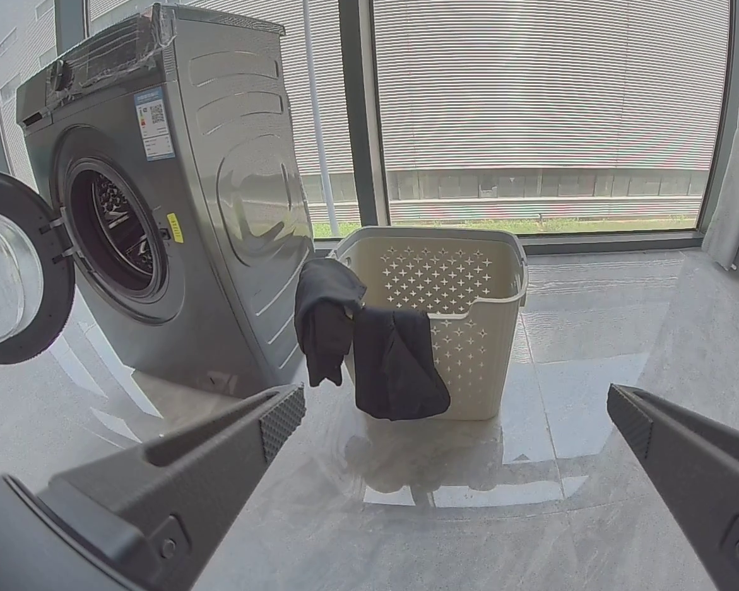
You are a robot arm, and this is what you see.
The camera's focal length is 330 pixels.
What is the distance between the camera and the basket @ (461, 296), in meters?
Roughly 0.767 m from the viewpoint.
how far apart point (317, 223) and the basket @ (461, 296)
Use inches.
approx 31.5 in
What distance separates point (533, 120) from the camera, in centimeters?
It's 92.0 cm away.
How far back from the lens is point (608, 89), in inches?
Around 30.7 in.
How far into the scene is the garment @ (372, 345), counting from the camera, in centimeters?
The depth is 55.6 cm.
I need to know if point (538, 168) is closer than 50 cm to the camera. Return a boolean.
False
